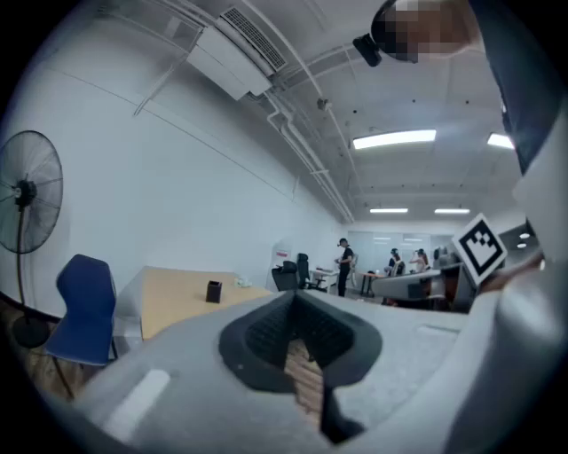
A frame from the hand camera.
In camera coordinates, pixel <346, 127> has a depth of 2.09 m.
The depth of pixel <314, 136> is 2.12 m.
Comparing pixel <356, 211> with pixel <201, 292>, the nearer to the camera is pixel <201, 292>.
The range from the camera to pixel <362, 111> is 1.70 m.
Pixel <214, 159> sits 1.36 m from the camera.
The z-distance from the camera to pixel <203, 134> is 1.21 m.
